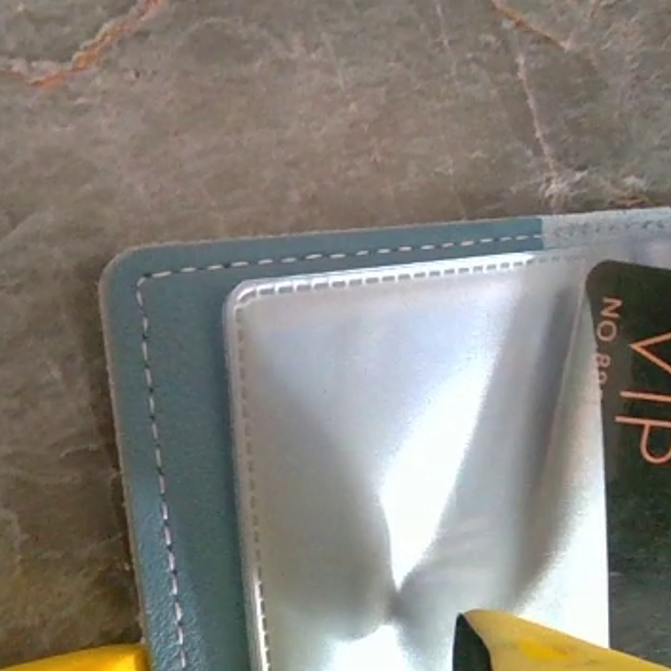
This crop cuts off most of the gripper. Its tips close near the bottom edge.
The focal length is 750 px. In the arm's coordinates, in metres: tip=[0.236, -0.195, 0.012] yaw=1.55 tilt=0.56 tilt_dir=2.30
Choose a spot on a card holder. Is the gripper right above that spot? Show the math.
Card holder: pixel (173, 491)
Where the gripper would land: (304, 653)
Offset right in the picture ≈ -0.016 m
Offset up in the picture ≈ 0.023 m
Picture right, in the arm's axes = (cos(yaw), sin(yaw)) = (cos(1.55), sin(1.55)) = (0.021, 1.000)
Picture up, in the arm's axes = (-sin(yaw), cos(yaw)) = (-1.000, 0.021)
Move = offset right * picture right + offset up * picture up = -0.016 * (0.021, 1.000) + 0.023 * (-1.000, 0.021) = (-0.023, -0.016) m
New position = tip + move = (0.236, -0.195) + (-0.023, -0.016) = (0.213, -0.211) m
Distance to move = sqrt((-0.023)^2 + (-0.016)^2) = 0.028 m
Lined up (within 0.02 m)? 0.028 >= 0.02, so no
